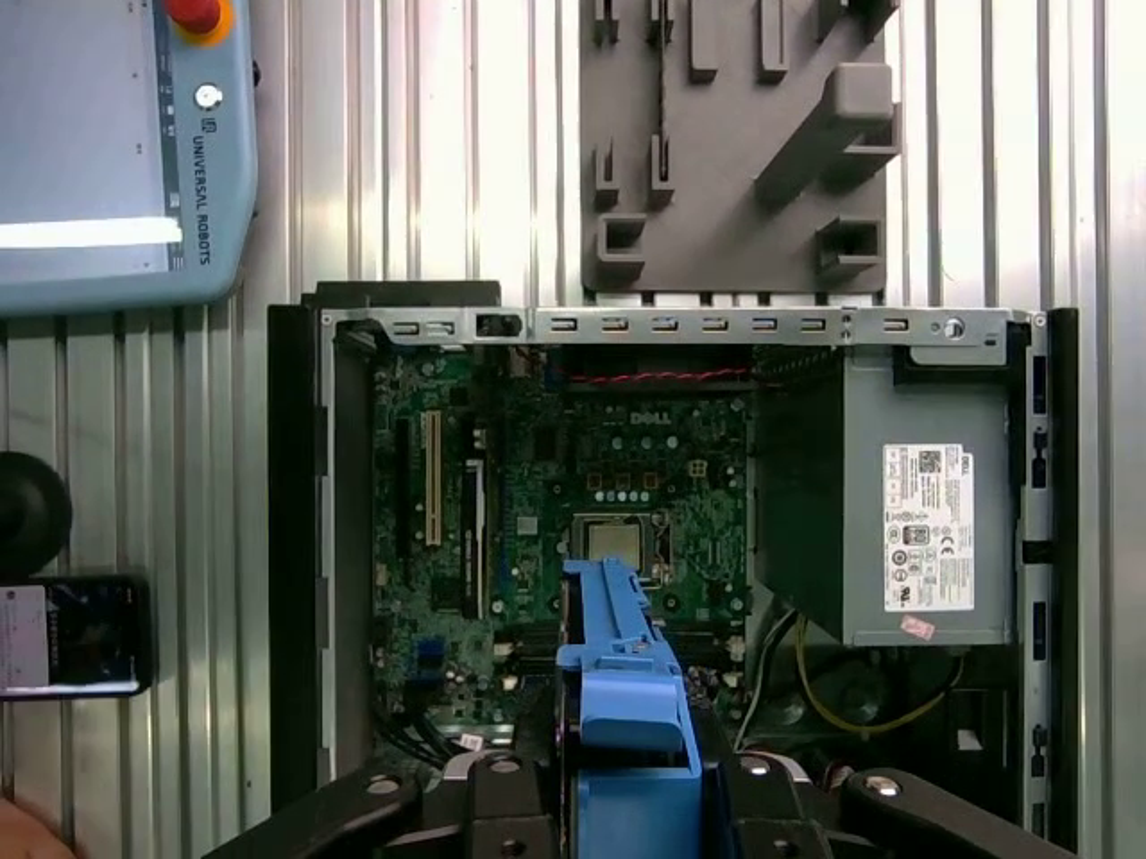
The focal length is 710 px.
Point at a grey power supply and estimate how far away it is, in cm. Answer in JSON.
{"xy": [915, 519], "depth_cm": 32.6}
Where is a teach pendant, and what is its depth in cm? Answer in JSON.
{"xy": [108, 144], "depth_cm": 44.1}
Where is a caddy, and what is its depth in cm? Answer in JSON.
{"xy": [629, 673], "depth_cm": 12.7}
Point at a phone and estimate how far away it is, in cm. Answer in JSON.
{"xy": [72, 636], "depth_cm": 46.0}
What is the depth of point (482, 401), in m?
0.461
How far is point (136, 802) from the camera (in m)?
0.475
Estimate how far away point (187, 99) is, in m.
0.434
